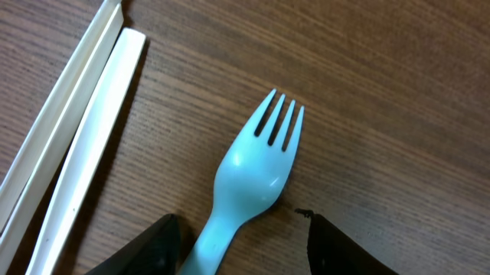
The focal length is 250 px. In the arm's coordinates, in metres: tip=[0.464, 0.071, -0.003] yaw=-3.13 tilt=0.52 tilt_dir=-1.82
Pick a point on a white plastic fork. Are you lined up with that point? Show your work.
White plastic fork: at (256, 165)
Where the gripper would land: (241, 222)
Offset right in the picture ≈ 0.005 m
Offset up in the picture ≈ 0.023 m
Picture right, in the arm's axes = (cos(yaw), sin(yaw)) = (cos(-3.13), sin(-3.13)) = (-1.000, -0.012)
Picture up, in the arm's axes = (-sin(yaw), cos(yaw)) = (0.012, -1.000)
Move = offset right × picture right + offset up × picture up = 0.005 × (-1.000, -0.012) + 0.023 × (0.012, -1.000) = (-0.005, -0.023) m
Target = tip + move = (0.464, 0.071) + (-0.005, -0.023) = (0.459, 0.048) m
Length of the move = √((-0.005)² + (-0.023)²) = 0.024 m
Lined up (within 0.02 m)? 0.024 ≥ 0.02, so no
